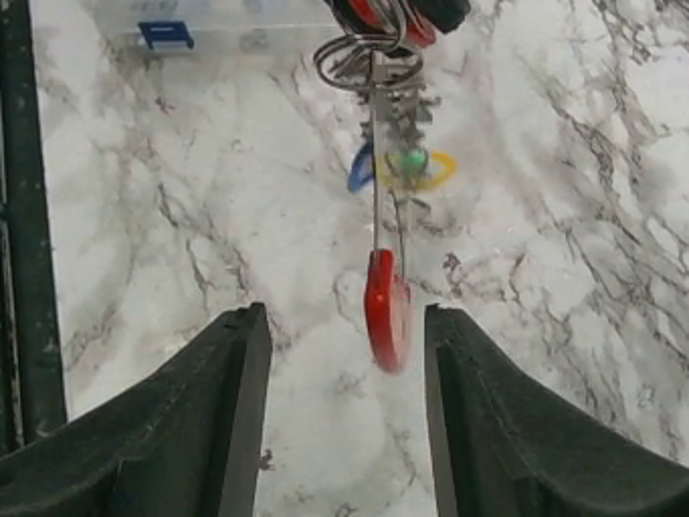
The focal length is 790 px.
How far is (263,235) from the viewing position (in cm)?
43.3

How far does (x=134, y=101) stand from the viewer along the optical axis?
0.48m

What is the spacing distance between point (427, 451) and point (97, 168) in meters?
0.25

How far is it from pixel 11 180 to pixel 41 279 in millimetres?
72

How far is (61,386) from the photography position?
416mm

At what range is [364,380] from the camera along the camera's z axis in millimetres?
393

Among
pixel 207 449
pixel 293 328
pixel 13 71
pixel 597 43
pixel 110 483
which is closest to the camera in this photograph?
pixel 110 483

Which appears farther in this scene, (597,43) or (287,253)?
(597,43)

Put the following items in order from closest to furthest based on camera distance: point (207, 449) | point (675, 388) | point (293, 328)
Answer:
point (207, 449) → point (675, 388) → point (293, 328)

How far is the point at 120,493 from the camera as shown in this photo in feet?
0.23

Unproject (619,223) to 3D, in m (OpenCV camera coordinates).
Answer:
(0.144, -0.019, 0.408)

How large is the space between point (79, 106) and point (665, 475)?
18.43 inches

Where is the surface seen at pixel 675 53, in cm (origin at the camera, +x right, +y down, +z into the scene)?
(19.2, -11.9, 44.5)

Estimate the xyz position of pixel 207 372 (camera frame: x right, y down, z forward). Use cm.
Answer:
(-1.9, 1.5, 10.9)

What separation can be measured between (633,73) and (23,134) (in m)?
0.36

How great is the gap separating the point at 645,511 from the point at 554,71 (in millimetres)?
442

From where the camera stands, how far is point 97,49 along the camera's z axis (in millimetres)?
501

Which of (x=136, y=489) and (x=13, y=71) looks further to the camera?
(x=13, y=71)

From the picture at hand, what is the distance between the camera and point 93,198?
0.46 meters

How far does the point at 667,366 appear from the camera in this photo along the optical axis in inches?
14.80

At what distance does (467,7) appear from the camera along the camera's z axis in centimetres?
17.4

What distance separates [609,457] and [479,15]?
1.424 ft
